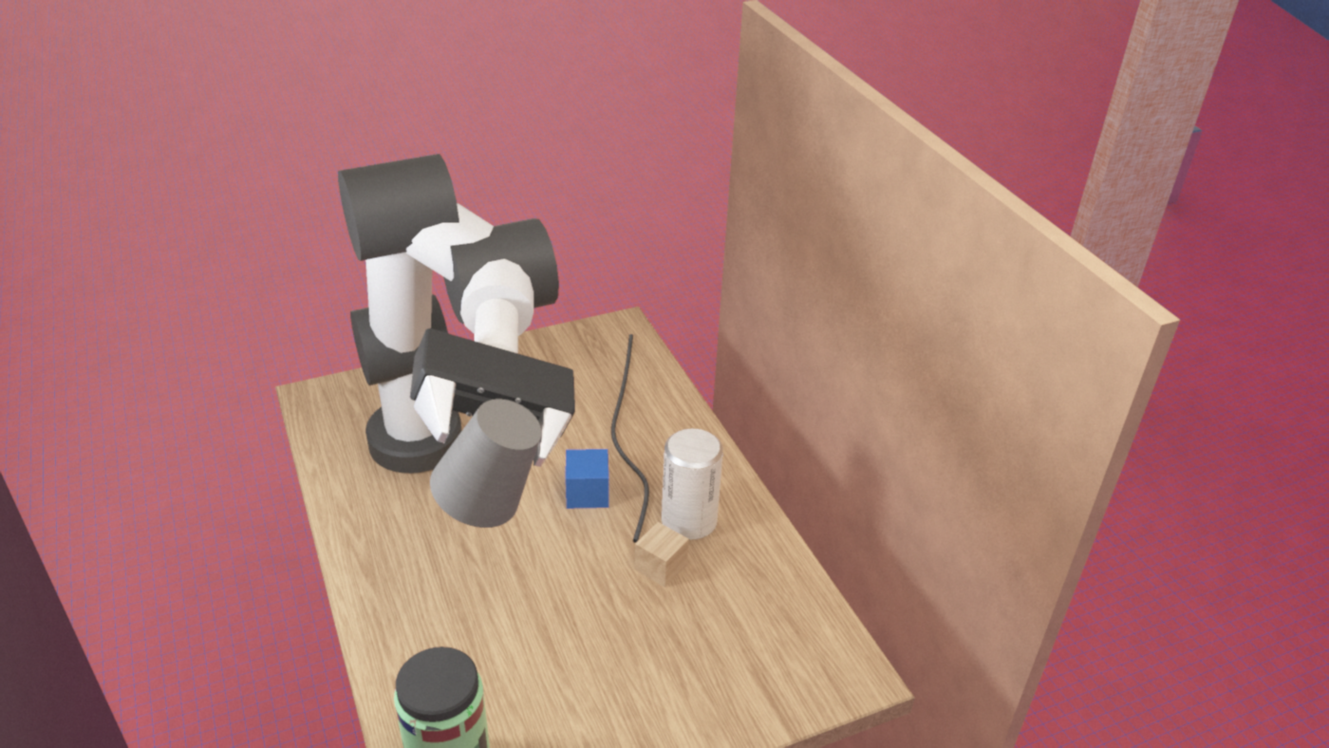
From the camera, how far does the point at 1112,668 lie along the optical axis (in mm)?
2090

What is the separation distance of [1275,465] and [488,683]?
6.902ft

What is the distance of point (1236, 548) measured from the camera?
234.1 centimetres

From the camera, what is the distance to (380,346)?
50.19 inches

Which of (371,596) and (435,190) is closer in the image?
(435,190)

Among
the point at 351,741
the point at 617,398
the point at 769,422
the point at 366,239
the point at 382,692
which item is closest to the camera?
the point at 366,239

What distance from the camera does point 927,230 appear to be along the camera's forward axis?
46.99 inches

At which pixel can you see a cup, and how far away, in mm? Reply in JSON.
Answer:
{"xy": [488, 465], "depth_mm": 902}

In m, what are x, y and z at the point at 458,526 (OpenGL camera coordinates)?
(-0.242, -0.179, -1.319)

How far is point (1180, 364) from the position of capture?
2836 millimetres

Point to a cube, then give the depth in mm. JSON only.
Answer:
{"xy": [661, 554], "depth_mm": 1236}

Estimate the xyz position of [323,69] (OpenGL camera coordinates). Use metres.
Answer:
(-1.239, 1.105, -4.073)

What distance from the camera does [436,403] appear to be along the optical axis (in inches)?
36.91

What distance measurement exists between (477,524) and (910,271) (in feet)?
1.90

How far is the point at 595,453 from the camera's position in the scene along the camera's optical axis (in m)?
1.35

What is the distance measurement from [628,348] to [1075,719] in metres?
1.10

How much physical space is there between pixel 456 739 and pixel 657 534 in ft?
1.18

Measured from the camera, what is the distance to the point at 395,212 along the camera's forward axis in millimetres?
1062

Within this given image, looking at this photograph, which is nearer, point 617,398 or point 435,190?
point 435,190
